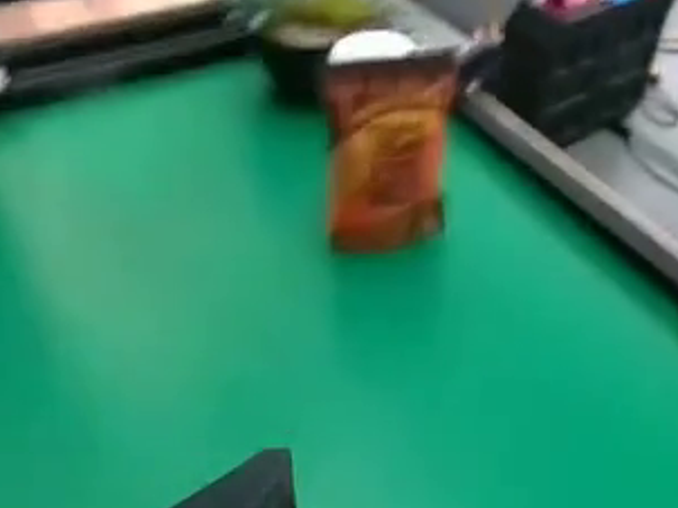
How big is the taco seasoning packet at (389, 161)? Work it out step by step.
Physical size ≈ 12.6 cm
Opposite edges: (389, 32), (389, 248)
Size in the image = 248 − 32 = 216 px
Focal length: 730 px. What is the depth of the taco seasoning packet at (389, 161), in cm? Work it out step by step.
Distance = focal length × physical size / size in the image = 730 × 12.6 / 216 = 42.6 cm
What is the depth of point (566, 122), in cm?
210.8
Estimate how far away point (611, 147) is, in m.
2.237
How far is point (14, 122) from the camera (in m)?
0.533
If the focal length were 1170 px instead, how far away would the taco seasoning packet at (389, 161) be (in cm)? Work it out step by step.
Distance = focal length × physical size / size in the image = 1170 × 12.6 / 216 = 68.2 cm
